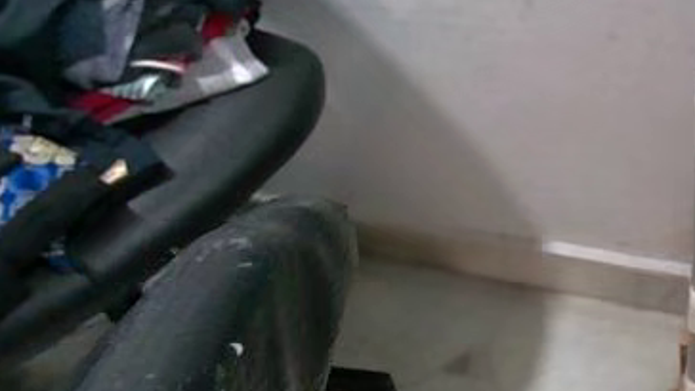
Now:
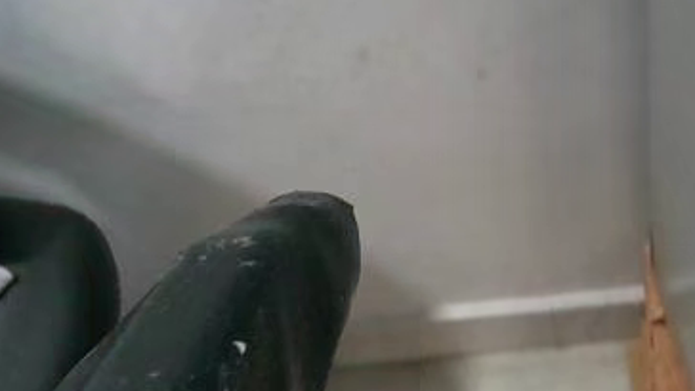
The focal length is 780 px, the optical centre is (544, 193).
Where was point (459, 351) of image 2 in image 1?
[554, 287]
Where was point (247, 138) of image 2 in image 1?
[437, 53]
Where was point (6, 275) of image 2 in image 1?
[265, 71]
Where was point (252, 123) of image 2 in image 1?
[444, 42]
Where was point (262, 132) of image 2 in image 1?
[448, 51]
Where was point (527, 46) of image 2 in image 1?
[647, 22]
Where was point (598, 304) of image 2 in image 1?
[673, 271]
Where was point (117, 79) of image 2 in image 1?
out of view
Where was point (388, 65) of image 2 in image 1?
[544, 17]
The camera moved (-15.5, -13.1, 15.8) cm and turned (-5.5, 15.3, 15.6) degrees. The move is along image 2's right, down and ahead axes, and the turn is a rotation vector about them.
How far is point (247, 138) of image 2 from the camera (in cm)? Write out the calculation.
Match in image 1: (437, 53)
Lens distortion: small
Corrected for the turn = (437, 53) rotated by (5.5, -15.3, -15.6) degrees = (159, 27)
Shift in y = 27 - 138 = -111 px
Pixels from centre = 27 - 193 = -166 px
Depth = (focal length × move down - pixels from centre × move ahead) / shift = (780 × (-13.1) - (-166) × 15.8) / (-111) = (-10218 - (-2622.8)) / (-111) = -7595.2 / (-111) = 68.4 cm
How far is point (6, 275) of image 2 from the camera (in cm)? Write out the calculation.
Match in image 1: (265, 71)
Lens distortion: small
Corrected for the turn = (265, 71) rotated by (5.5, -15.3, -15.6) degrees = (-46, 94)
Shift in y = 94 - 275 = -181 px
Pixels from centre = 94 - 193 = -99 px
Depth = (focal length × move down - pixels from centre × move ahead) / shift = (780 × (-13.1) - (-99) × 15.8) / (-181) = (-10218 - (-1564.2)) / (-181) = -8653.8 / (-181) = 47.8 cm
